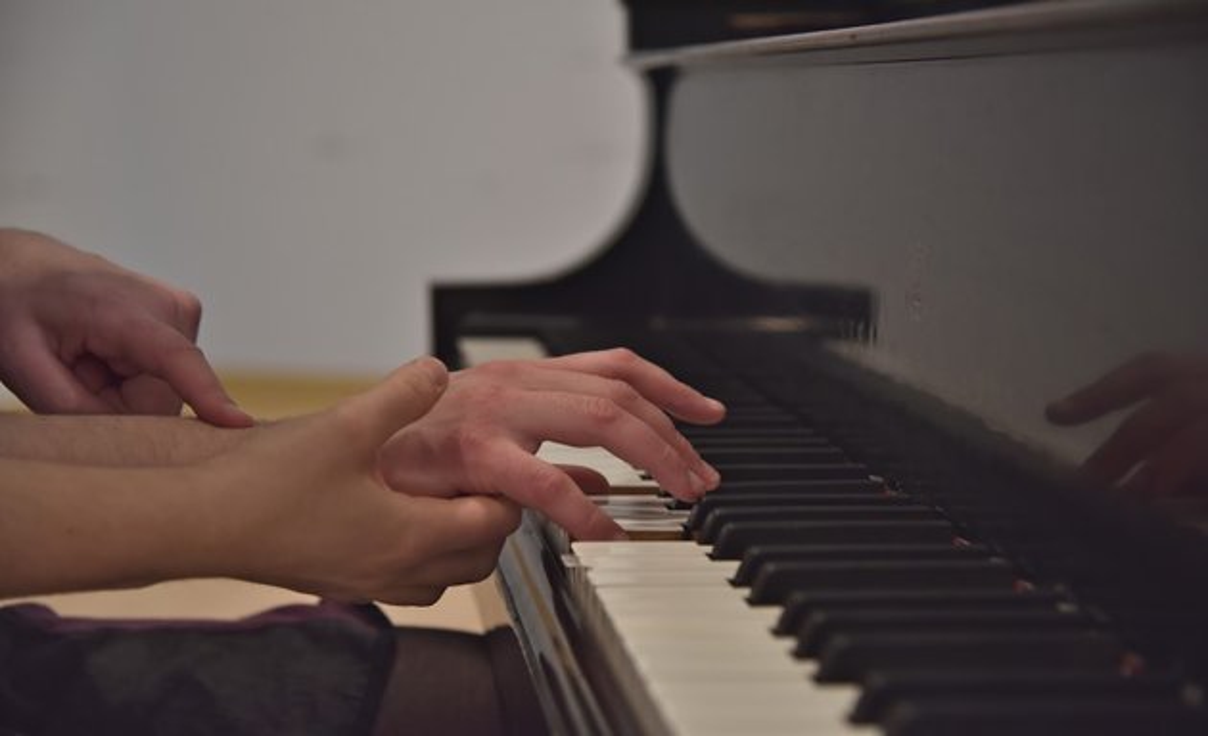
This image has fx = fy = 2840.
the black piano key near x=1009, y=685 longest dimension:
9 cm
